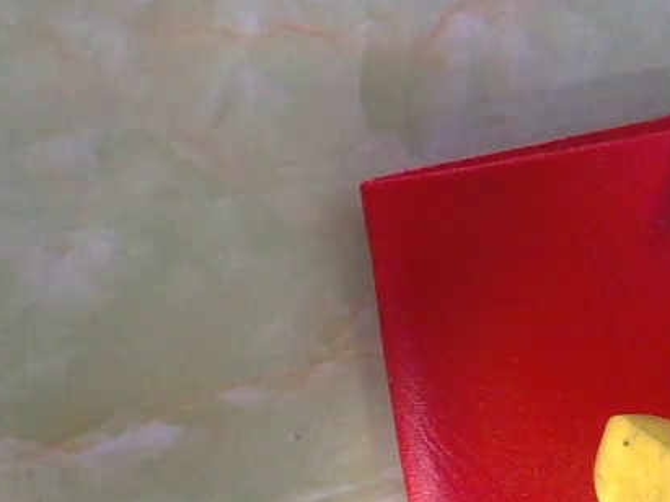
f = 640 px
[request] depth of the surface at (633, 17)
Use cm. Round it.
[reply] Roughly 13cm.
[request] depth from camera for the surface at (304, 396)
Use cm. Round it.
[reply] Roughly 11cm.
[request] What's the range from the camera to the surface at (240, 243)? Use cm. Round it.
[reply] Roughly 11cm.
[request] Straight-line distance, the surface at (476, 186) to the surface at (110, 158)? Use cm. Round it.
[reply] Roughly 6cm.
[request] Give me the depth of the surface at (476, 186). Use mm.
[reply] Roughly 103mm.
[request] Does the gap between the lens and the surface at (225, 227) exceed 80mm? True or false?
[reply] True.
